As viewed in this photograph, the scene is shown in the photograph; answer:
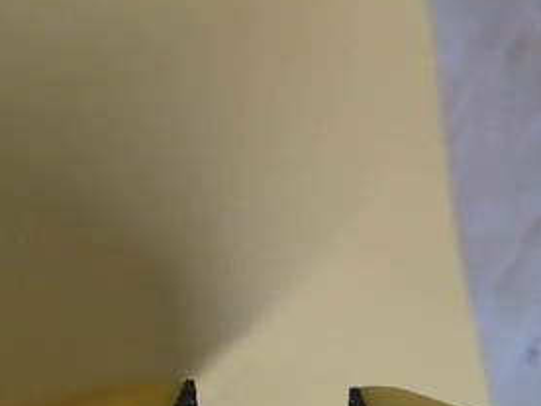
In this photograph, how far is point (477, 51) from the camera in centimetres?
12.9

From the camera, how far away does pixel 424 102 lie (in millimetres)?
123

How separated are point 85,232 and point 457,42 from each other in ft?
0.232

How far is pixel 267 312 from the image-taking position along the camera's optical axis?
11.0 cm

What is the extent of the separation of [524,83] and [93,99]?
89mm

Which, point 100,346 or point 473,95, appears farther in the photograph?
point 473,95

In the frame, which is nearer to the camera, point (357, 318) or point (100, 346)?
point (100, 346)

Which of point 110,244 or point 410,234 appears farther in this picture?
point 410,234

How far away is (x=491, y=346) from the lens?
15.4 cm

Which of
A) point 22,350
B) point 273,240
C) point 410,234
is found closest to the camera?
point 22,350

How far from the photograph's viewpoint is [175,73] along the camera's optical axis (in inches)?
3.55

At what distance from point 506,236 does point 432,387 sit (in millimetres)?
32

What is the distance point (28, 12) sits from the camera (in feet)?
0.252

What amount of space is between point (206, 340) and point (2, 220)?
0.034 metres

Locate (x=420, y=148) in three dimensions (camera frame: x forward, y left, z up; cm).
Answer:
(12.5, -2.4, 0.9)

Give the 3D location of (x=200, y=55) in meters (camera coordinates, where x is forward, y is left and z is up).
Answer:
(0.092, 0.008, 0.018)

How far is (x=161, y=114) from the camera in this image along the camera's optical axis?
0.296ft

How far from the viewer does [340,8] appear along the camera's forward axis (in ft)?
0.347

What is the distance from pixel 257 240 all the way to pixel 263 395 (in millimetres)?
24

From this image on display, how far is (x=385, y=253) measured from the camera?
0.409ft

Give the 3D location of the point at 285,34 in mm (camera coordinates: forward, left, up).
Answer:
(100, -2, 22)

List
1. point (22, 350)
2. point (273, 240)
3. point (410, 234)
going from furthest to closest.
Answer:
point (410, 234) → point (273, 240) → point (22, 350)

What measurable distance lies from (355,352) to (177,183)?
0.048 meters
